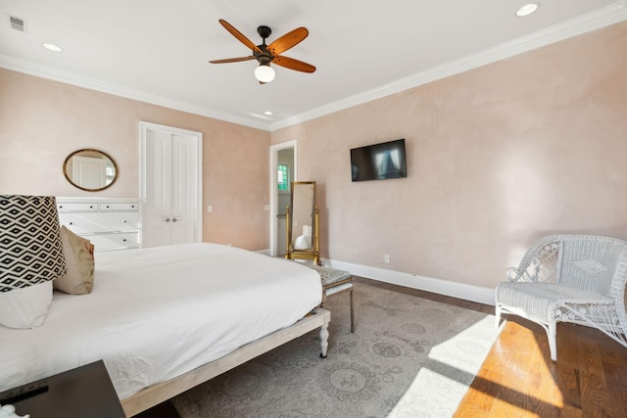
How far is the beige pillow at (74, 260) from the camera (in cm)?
137.5
